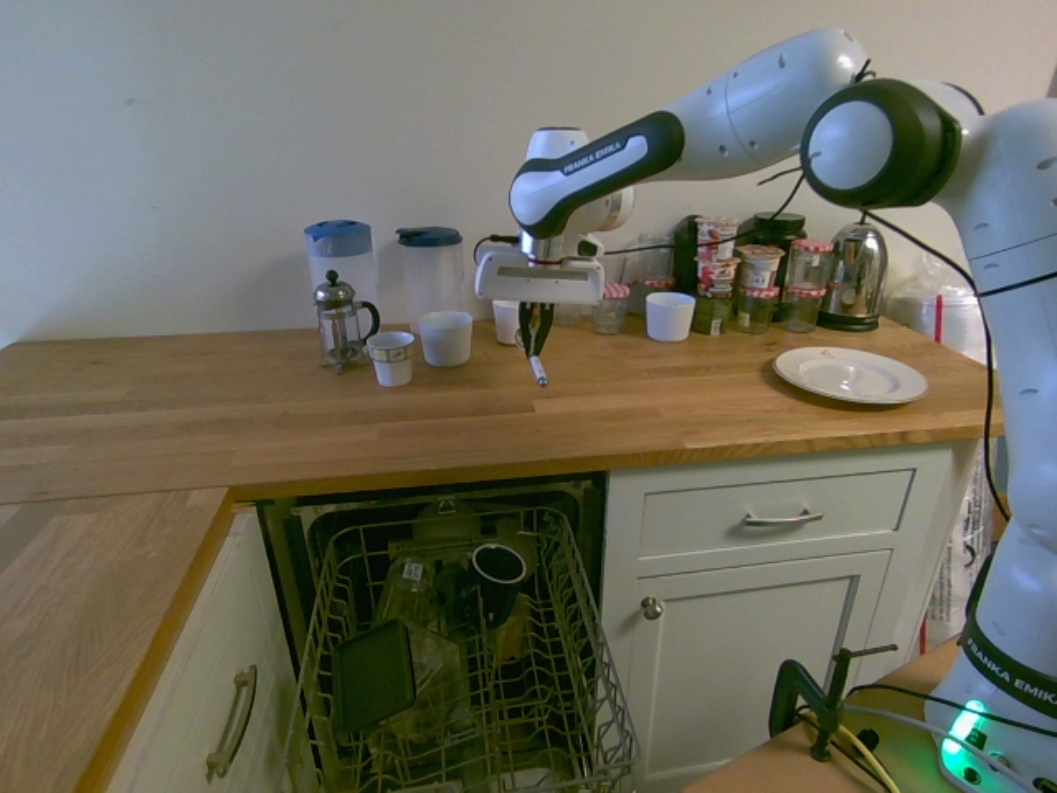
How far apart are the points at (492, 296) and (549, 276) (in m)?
0.091
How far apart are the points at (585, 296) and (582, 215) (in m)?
0.207
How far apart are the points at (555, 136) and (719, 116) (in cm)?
27.7
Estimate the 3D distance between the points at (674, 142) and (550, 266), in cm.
32.4
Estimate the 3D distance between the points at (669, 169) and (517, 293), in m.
0.350
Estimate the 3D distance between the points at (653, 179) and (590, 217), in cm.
12.8
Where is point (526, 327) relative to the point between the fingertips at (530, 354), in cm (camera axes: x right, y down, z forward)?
-0.8, -4.0, -3.4
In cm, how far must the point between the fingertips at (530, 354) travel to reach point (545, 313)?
7.8
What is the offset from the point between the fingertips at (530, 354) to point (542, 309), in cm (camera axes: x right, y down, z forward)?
1.8, -6.7, -4.4
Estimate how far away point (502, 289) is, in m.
1.007
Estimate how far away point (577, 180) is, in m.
0.777
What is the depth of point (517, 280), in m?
1.004
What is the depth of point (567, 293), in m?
1.024
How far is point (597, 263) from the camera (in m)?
1.001
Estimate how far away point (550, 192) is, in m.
0.801
